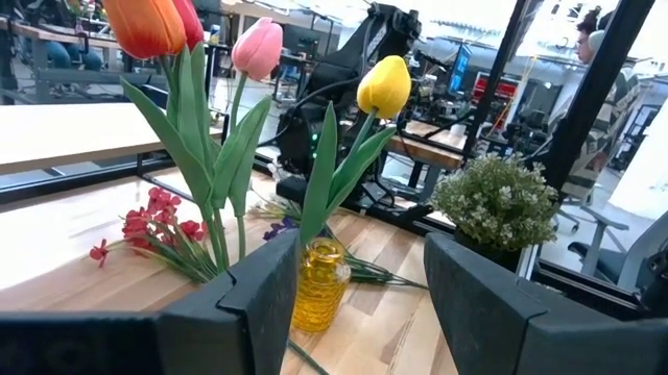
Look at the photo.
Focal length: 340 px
1. With col = 1 - int(2 * x / width), which index would the red tulip located at (191, 24) get, column 1 or column 0?
column 1
2. Which would survive longer if the image were gradually cropped from the left: the yellow tulip located at (383, 90) or the pink tulip located at (256, 51)?
the yellow tulip
3. Reading this image like a line of English text, which would you reach first, the yellow tulip located at (383, 90) or the orange tulip located at (144, 20)?
the orange tulip
4. If you read the photo like a line of English text, does the red tulip located at (191, 24) come after or before the middle?
before
5. For a narrow frame that holds only half the photo, right or left, which half should go in so the orange tulip located at (144, 20) is included?
left
